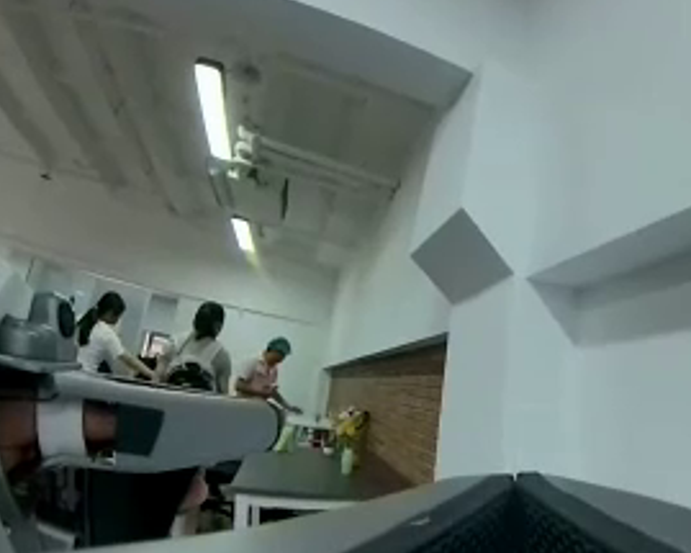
Input: Next, the distance between the point at [260, 9] and the point at [312, 147]. Give it in millimeters. Return JSON.
Output: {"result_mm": 2366}
Input: Estimate the true distance between the point at [235, 122] and the point at [271, 137]. Give it in millimeters. Return JSON.
Output: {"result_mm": 329}
Input: Of the two, the point at [312, 147] and the point at [445, 253], which one is farther back? Return JSON.
Output: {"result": "point at [312, 147]"}
Input: am i right that the point at [486, 430] is further from camera than the point at [235, 122]
Return JSON.
Output: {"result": false}
Input: If I'm looking through this camera, how far away is the point at [484, 227] in millimeters? Return JSON.
Output: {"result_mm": 856}
Input: So how far away from us is the point at [260, 9] in this picture in millimeters? Return JSON.
Output: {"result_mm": 1175}
Input: How much is the distance from the point at [445, 253] to the point at [484, 227] in millimeters? Return JSON.
Output: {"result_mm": 209}
Input: Guess how far the point at [271, 137] is from the lens. Give it in millimeters. Return JSON.
Output: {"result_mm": 3530}
